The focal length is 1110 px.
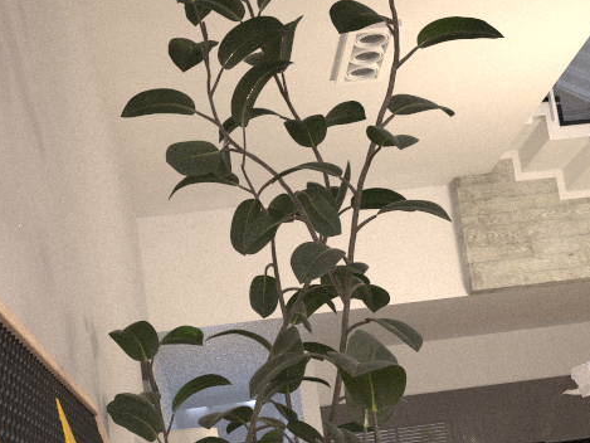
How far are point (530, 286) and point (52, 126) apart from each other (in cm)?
535

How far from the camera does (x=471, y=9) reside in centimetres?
538

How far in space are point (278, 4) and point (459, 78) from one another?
4.85 feet

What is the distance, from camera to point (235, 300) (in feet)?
25.4

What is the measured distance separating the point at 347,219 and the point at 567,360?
2944 millimetres

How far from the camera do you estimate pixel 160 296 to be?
7.72 meters

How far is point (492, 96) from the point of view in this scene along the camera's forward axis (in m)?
6.51

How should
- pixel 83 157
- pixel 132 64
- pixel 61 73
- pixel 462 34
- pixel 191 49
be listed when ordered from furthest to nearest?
1. pixel 132 64
2. pixel 83 157
3. pixel 61 73
4. pixel 191 49
5. pixel 462 34

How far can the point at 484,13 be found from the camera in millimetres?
5441

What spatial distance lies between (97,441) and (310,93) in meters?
4.02

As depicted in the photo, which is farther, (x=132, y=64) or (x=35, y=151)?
(x=132, y=64)

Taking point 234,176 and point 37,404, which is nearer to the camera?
point 37,404

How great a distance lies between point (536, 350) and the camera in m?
9.71

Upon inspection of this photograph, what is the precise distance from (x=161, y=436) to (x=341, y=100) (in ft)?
7.72

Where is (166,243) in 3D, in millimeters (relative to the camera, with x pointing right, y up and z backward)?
(-893, -158, -7827)

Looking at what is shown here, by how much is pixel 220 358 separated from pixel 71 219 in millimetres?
5963

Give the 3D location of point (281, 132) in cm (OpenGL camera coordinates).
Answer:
(-8, 51, -662)

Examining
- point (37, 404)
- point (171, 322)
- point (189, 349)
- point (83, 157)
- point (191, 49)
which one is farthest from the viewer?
point (189, 349)

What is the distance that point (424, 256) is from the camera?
26.0ft

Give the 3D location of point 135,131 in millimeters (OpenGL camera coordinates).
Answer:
(-883, 489, -6303)

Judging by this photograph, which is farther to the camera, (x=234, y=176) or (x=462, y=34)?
(x=234, y=176)

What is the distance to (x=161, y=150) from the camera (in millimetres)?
6641

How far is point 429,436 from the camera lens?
9.09m
